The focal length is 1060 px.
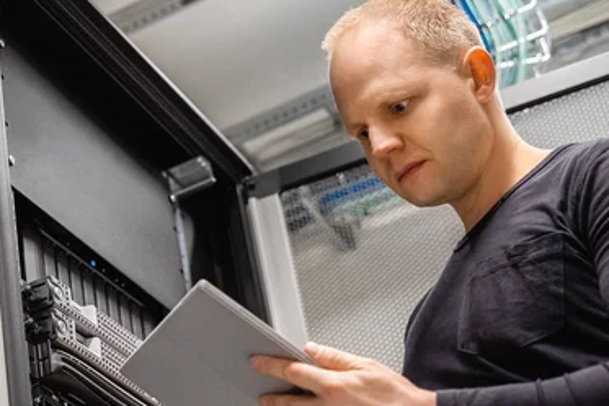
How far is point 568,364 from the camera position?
988 mm

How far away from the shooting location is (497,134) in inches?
49.1

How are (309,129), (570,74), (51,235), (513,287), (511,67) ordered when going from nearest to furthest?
(513,287) < (51,235) < (570,74) < (511,67) < (309,129)

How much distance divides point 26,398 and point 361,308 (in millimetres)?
769

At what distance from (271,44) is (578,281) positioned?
6.57 feet

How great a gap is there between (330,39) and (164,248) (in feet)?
1.83

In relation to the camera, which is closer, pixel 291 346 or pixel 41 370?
pixel 291 346

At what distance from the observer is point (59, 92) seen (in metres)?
1.58

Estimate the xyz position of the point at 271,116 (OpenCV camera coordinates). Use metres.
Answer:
(-0.10, -0.25, 3.13)

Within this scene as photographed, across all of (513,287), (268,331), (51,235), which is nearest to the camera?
(268,331)

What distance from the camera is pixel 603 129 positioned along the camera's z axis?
1721 mm

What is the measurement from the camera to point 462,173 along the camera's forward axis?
1.21 meters

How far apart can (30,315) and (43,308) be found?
0.06 feet

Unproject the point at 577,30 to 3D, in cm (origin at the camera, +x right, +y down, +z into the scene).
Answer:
(75, -48, 295)

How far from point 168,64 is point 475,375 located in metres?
2.01

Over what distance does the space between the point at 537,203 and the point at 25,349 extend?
54 cm

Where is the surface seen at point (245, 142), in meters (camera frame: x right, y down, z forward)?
(-0.18, -0.18, 3.17)

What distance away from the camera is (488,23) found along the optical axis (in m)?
2.46

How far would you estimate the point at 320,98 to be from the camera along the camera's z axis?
10.1ft

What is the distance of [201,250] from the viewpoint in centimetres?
187

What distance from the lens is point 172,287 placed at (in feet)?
5.57

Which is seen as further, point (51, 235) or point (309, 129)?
point (309, 129)

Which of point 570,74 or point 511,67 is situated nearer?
point 570,74
